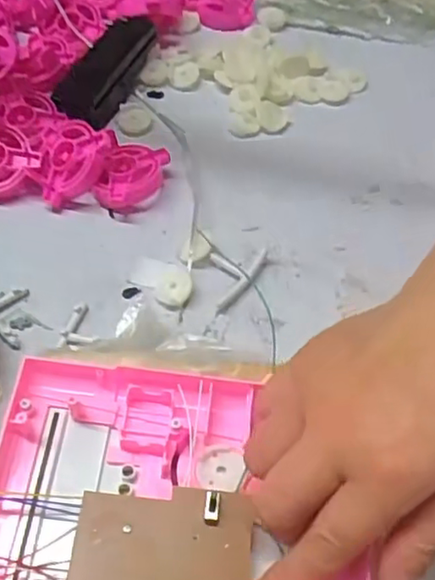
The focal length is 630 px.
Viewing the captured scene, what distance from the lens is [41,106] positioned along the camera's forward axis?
443 mm

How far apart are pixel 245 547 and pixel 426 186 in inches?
11.32

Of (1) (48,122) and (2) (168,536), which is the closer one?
(2) (168,536)

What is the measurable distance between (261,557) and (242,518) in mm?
19

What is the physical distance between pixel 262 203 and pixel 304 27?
20.7cm

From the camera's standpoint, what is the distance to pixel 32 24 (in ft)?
1.664

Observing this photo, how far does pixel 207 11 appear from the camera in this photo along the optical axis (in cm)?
53.1

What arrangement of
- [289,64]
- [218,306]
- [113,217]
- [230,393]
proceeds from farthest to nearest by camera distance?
[289,64], [113,217], [218,306], [230,393]

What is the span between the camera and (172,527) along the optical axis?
258 millimetres

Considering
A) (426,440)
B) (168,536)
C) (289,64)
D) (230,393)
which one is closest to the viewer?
(426,440)

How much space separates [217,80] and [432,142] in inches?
6.44

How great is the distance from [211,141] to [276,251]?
4.06 inches

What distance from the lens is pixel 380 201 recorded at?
1.402 feet

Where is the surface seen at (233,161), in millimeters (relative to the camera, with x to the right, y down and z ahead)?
(11, -87, 442)

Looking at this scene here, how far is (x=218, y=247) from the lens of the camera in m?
0.399

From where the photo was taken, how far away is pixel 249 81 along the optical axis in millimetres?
482

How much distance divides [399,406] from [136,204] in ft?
0.791

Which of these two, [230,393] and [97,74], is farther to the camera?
[97,74]

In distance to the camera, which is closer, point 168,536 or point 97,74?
point 168,536

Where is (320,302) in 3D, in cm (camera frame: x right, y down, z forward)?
(6.2, 0.8, 38.0)

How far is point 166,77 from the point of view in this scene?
1.592 ft

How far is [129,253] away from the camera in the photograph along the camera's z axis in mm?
391

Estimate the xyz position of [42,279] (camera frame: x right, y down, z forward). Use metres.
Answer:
(-0.103, -0.006, 0.373)
